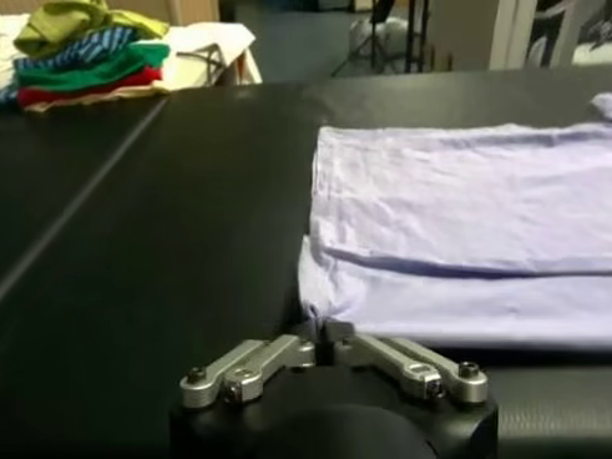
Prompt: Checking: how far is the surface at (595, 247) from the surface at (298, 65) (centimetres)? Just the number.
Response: 358.3

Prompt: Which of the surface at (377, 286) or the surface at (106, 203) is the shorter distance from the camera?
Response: surface at (377, 286)

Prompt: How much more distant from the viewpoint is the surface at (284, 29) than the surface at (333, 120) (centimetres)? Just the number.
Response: 416.4

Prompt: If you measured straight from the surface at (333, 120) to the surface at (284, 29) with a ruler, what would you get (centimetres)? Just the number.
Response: 469.6

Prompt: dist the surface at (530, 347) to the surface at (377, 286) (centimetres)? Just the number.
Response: 10.1

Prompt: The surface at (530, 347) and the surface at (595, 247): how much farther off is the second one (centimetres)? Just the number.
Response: 3.9

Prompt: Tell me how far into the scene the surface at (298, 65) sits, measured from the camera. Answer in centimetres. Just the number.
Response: 356.2

